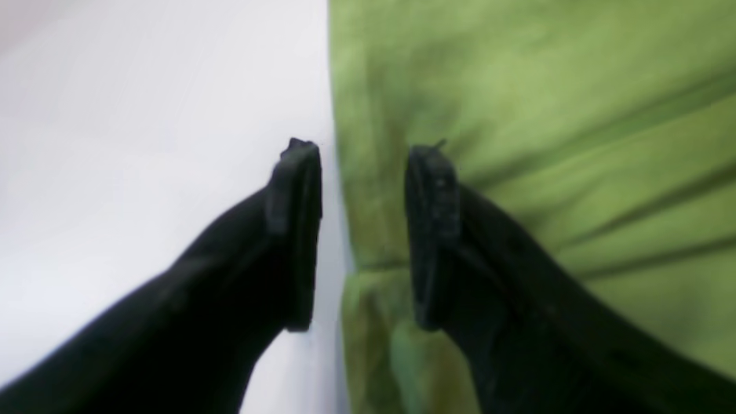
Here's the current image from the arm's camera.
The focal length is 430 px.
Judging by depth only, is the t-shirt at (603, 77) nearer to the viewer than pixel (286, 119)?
yes
